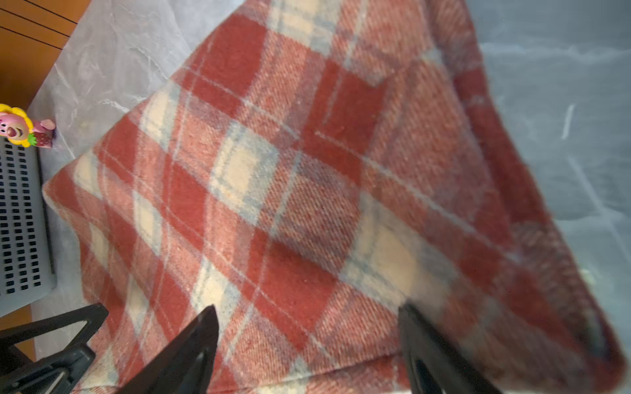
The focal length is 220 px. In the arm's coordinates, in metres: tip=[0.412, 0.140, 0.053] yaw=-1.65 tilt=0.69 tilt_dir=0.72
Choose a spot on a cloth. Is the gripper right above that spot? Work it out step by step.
Cloth: at (312, 186)
Where the gripper would land: (324, 298)
Error right in the image ≈ -0.004 m
Error up in the image ≈ 0.052 m
Image right, in the arm's axes = (cos(yaw), sin(yaw)) = (cos(-1.65), sin(-1.65)) = (-0.079, -0.997)
Image up, in the arm's axes = (-sin(yaw), cos(yaw)) = (0.997, -0.079)
Move = error right × image right + error up × image up = -0.004 × (-0.079, -0.997) + 0.052 × (0.997, -0.079) = (0.052, 0.000) m
Target = tip + move = (0.412, 0.140) + (0.052, 0.000) = (0.464, 0.140) m
Length of the move = √(0.052² + 0.000²) = 0.052 m
Lined up (within 0.02 m)? 0.052 ≥ 0.02, so no
